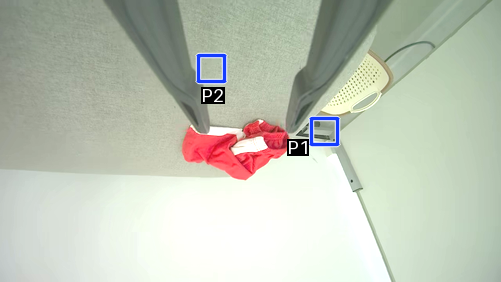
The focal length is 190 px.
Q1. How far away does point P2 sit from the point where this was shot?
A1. 0.251 m.

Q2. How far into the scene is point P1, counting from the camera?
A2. 0.996 m.

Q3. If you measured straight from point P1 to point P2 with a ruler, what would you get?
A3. 0.871 m.

